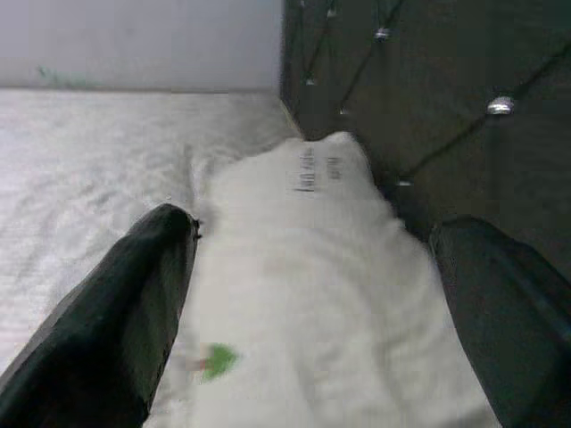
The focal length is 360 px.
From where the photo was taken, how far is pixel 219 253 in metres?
0.452

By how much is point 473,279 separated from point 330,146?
569 mm

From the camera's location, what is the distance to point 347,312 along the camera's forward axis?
1.115 feet

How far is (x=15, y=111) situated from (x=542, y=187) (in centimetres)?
130.1

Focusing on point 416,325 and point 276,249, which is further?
point 276,249

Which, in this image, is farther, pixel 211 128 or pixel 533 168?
pixel 211 128

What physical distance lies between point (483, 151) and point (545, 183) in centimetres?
7.9

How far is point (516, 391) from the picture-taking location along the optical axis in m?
0.071

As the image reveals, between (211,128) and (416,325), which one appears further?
(211,128)

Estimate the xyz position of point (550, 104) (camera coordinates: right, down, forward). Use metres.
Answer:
(0.220, -0.089, 0.304)

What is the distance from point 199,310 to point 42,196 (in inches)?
21.05

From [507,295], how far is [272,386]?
0.279 m

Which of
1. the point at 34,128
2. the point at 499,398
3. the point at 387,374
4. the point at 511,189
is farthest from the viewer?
the point at 34,128

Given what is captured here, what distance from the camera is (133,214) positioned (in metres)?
0.716

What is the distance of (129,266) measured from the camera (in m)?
0.068

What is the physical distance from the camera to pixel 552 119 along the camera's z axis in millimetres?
302

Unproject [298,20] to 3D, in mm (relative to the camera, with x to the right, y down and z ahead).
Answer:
(34, -551, 1045)

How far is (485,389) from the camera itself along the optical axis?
3.17 inches

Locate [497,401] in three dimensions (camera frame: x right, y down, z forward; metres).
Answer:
(0.044, 0.040, 0.076)

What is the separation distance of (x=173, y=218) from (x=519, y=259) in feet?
0.250

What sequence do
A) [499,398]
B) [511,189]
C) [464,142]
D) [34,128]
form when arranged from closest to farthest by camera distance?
[499,398]
[511,189]
[464,142]
[34,128]

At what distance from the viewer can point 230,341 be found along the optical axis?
1.165 feet

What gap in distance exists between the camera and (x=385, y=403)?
0.286 metres
